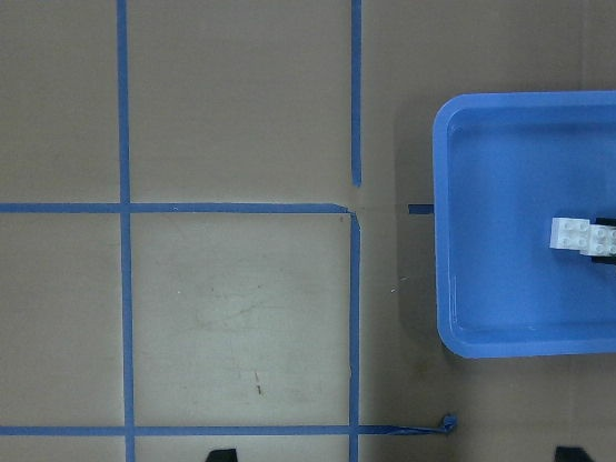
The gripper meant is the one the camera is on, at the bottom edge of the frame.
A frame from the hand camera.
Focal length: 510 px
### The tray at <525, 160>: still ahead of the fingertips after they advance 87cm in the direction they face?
no

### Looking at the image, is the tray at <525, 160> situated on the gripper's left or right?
Confirmed: right.

